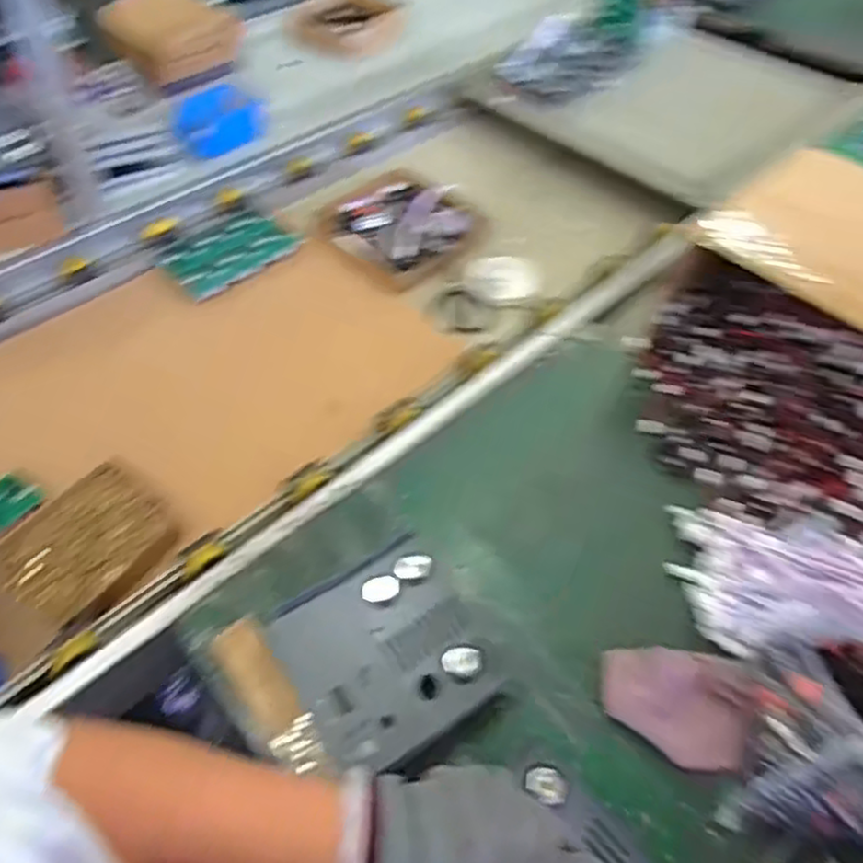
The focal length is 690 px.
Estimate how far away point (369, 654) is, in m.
0.600
